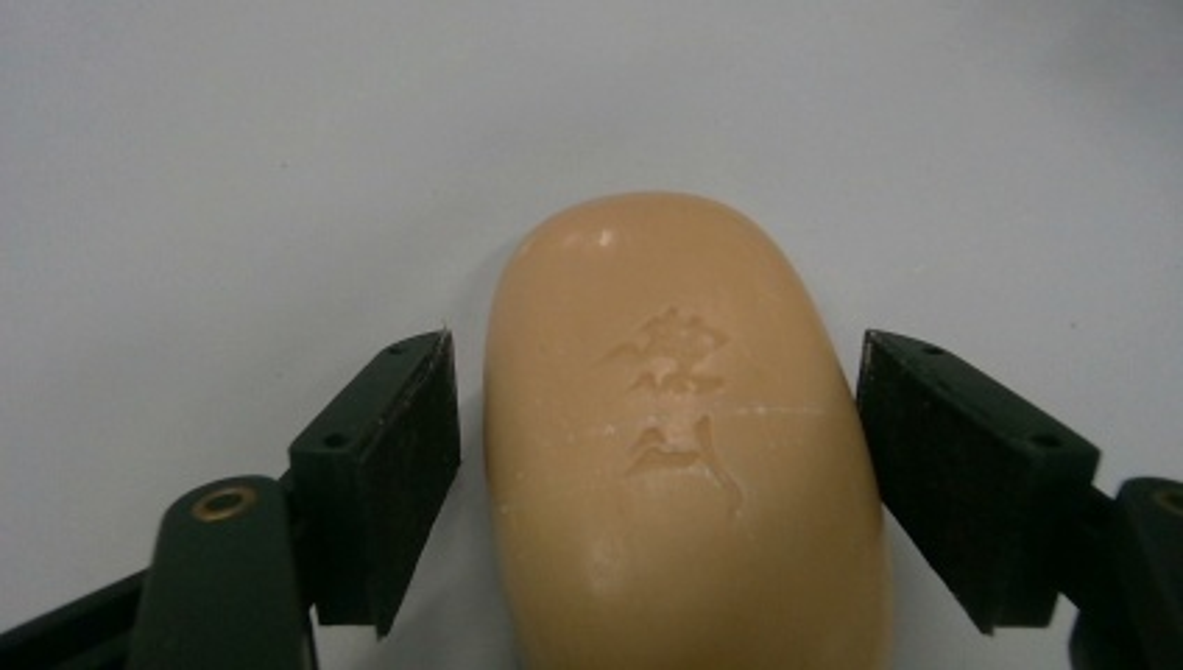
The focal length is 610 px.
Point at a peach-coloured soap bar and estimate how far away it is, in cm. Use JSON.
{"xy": [687, 515], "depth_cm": 7.4}
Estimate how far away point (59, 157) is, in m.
0.14
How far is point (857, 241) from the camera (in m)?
0.13
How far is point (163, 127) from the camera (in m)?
0.14
